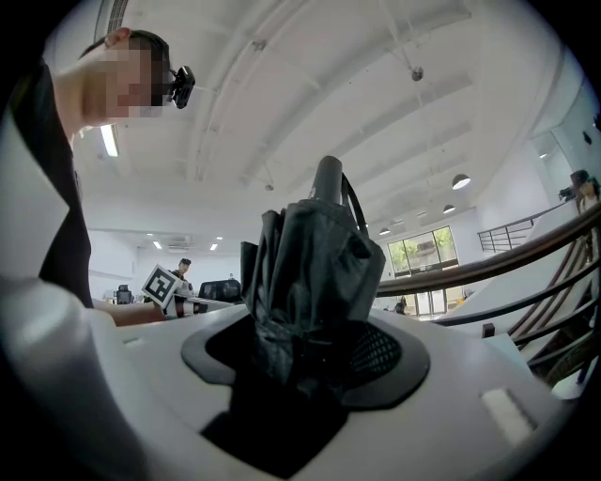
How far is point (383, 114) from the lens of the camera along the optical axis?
6.983 ft

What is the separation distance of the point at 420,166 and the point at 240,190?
5.224m

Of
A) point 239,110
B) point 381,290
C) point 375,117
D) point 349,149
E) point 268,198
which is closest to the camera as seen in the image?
point 381,290

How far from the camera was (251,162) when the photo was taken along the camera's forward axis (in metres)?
2.911

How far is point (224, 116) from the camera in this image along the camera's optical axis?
1553 mm

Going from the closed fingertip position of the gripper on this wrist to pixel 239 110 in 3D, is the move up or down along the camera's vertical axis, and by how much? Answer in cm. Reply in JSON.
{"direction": "up", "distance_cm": 207.4}

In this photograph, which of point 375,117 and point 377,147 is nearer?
point 375,117

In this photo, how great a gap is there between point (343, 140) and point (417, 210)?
4.350 m

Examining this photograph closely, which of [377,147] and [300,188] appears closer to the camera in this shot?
[377,147]

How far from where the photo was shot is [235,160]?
268.2cm

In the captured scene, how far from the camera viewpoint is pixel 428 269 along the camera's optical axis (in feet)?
16.397

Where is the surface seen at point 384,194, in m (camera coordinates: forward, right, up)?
(4.594, 2.906, 1.499)

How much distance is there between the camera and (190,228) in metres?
2.429

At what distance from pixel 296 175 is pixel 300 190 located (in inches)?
27.15

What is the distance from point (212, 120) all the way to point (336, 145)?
257.3 centimetres

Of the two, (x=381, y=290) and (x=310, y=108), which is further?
(x=310, y=108)

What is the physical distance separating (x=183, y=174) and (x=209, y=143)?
1.153m

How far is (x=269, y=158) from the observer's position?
281.3cm

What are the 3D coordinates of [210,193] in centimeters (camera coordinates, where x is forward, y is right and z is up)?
(286.3, -216.6, 98.6)

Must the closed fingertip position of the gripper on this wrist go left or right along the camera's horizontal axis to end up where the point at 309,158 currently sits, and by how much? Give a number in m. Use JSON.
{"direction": "right", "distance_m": 0.140}

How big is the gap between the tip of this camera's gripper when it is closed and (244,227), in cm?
352.8

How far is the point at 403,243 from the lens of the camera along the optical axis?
5874mm

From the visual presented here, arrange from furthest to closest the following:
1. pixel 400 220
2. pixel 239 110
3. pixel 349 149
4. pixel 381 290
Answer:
pixel 400 220 > pixel 349 149 > pixel 239 110 > pixel 381 290

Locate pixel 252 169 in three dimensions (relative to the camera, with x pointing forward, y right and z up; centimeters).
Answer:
(307.3, -123.7, 159.5)

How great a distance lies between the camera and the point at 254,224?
3529mm

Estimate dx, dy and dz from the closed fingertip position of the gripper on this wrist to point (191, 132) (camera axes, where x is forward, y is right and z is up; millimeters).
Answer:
(1489, -1808, 1718)

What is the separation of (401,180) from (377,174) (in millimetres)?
993
